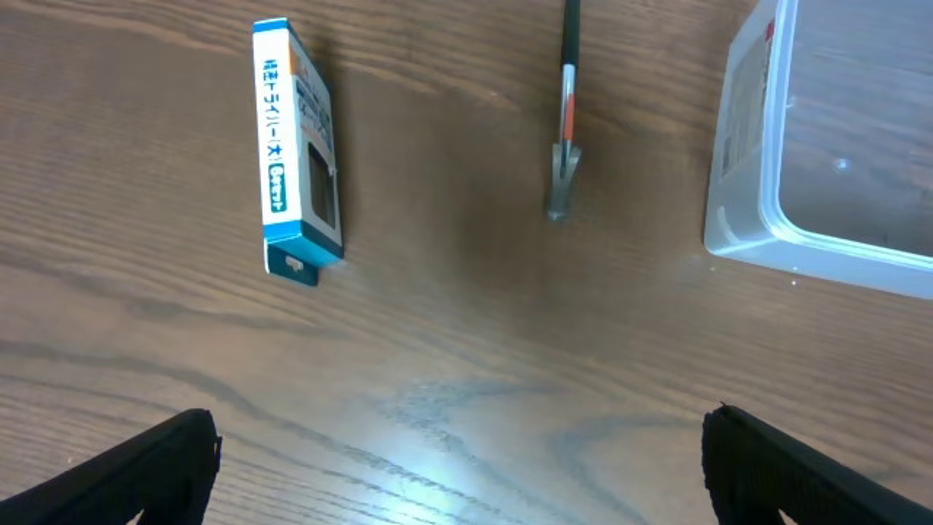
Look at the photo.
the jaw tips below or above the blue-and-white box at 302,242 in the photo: below
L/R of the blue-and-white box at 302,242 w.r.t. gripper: left
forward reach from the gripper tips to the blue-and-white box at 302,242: 0.166 m
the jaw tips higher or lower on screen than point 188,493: higher
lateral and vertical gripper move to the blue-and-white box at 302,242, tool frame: 0.091 m left / 0.032 m down
